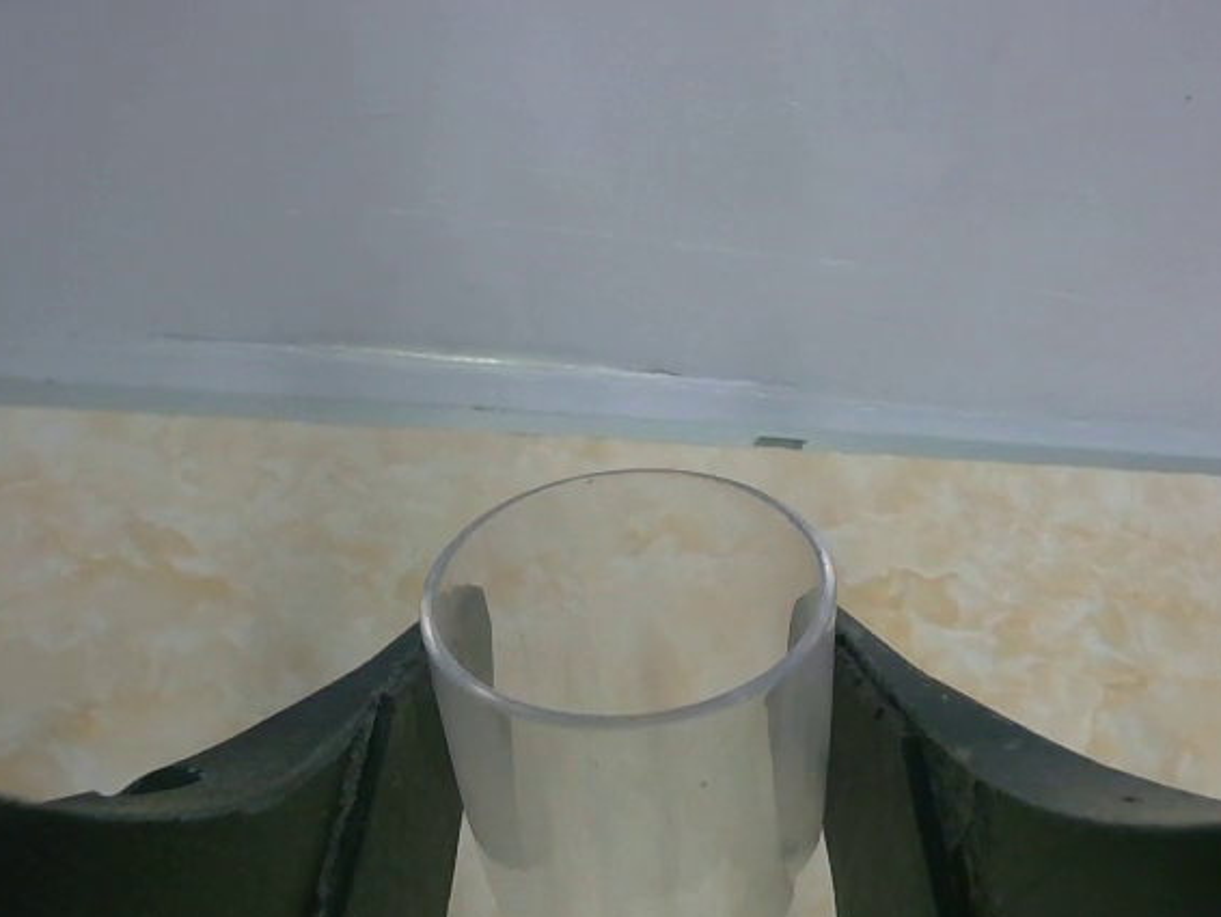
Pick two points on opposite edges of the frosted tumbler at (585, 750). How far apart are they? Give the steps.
Physical size ≈ 5.2 cm
Edges: (451, 750), (827, 750)
Size in the image = 827 - 451 = 376 px
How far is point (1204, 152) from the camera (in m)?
0.32
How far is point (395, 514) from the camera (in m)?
0.35
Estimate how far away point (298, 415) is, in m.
0.36
